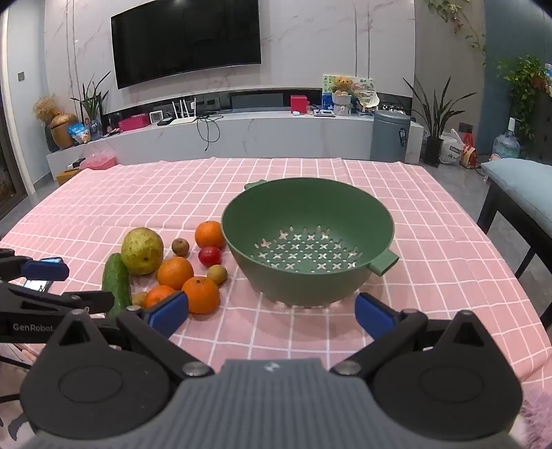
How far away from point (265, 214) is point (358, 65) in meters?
1.847

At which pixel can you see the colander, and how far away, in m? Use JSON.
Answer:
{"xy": [307, 242], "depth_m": 0.367}

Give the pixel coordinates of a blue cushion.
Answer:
(524,193)

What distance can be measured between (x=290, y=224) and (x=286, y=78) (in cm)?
174.6

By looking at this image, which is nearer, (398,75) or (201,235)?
(201,235)

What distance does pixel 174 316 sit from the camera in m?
0.112

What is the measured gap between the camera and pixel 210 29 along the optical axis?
1.387m

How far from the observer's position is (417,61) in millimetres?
1449

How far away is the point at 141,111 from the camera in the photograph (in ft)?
6.156

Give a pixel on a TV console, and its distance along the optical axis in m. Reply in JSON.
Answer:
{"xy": [242, 128], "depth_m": 1.682}

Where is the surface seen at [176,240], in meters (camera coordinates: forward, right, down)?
(0.350, -0.138, 0.010)

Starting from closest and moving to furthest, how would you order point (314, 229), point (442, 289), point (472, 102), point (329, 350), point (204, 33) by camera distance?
point (329, 350) → point (442, 289) → point (314, 229) → point (204, 33) → point (472, 102)

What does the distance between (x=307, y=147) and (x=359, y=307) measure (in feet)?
5.742

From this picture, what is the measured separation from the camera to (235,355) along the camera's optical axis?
0.233m

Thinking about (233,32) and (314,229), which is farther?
(233,32)

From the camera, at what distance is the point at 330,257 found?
34.0cm

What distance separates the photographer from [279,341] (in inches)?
9.69

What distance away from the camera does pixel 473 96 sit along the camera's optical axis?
150.3cm

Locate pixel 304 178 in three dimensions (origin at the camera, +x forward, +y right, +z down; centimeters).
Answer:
(35.9, 4.4, -7.9)

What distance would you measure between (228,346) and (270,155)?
1686mm
